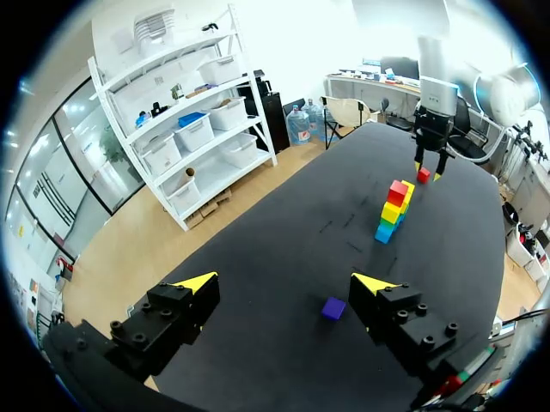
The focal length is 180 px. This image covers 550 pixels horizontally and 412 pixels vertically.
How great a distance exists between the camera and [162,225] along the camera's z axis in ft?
5.252

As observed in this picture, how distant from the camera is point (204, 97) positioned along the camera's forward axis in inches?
41.31

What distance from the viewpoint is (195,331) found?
67 mm

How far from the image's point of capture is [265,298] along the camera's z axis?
0.299 m

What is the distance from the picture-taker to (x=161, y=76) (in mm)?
1002

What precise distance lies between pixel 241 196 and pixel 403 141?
1390 millimetres

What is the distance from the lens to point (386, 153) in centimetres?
52.6

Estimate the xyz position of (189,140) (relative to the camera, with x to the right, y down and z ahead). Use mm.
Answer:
(-706, -524, 1161)

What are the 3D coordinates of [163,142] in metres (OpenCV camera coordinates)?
(-0.844, -0.473, 1.012)

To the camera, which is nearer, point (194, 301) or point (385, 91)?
point (194, 301)

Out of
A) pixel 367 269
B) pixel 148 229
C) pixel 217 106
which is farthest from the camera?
pixel 148 229

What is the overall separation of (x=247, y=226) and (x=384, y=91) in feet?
9.965

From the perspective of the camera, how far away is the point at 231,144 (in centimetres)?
167.7

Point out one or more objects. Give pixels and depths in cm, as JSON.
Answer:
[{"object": "purple cube", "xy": [333, 307], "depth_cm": 24.0}]

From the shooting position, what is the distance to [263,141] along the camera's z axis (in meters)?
1.834

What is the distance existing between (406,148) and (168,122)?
5.798ft

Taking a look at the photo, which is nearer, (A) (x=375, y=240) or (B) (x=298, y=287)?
(B) (x=298, y=287)

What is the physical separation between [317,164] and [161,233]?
5.604ft
